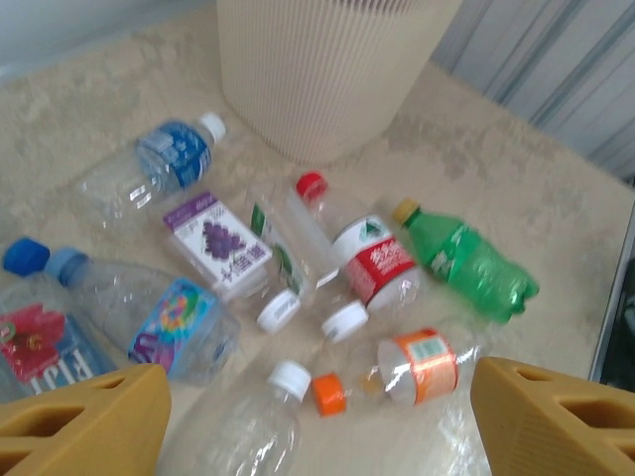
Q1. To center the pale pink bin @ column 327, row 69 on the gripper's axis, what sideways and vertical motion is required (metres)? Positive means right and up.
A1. 0.01, 0.05

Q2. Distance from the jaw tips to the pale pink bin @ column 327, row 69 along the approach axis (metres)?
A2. 0.31

